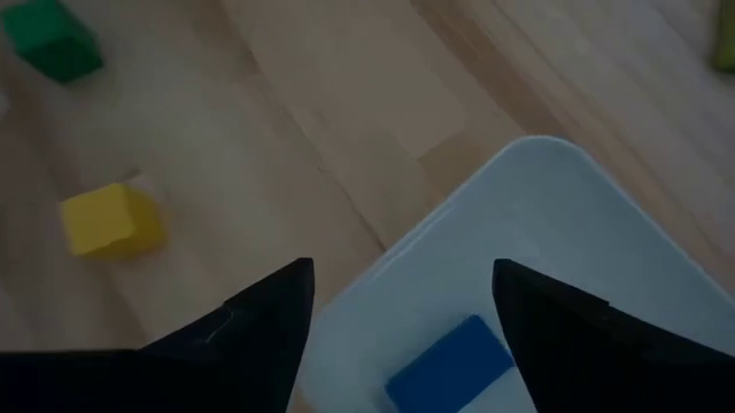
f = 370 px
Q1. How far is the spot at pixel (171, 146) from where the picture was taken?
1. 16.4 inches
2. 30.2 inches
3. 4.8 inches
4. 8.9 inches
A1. 4

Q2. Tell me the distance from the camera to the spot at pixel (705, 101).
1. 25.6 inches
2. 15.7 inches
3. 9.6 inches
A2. 3

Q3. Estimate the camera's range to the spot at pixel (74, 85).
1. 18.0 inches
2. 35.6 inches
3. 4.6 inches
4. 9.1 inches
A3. 4

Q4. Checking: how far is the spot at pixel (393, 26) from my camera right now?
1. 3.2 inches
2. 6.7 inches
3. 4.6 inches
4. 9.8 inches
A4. 4

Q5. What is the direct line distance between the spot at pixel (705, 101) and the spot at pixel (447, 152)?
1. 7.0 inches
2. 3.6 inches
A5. 1

